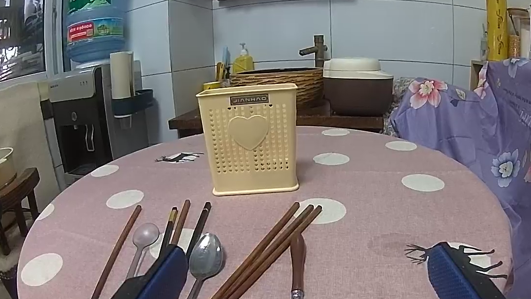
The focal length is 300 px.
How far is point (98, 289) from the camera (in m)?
0.23
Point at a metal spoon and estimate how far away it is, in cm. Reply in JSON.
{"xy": [144, 236], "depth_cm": 31.4}
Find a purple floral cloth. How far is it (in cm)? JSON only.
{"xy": [529, 121], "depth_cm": 75.6}
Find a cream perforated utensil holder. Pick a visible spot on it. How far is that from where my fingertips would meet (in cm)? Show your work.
Where the fingertips would meet: at (309, 243), depth ≈ 12.9 cm
Cream perforated utensil holder: at (247, 121), depth ≈ 41.0 cm
Ahead = object depth - fingertip depth = 41.0 - 12.9 = 28.1 cm
Right of the fingertips ≈ -8.3 cm
Down from the fingertips ≈ -9.0 cm
Total distance = √(ahead² + right² + down²) = √(28.1² + (-8.3)² + (-9.0)²) = 30.7 cm
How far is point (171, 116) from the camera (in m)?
1.13
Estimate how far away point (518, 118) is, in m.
0.83
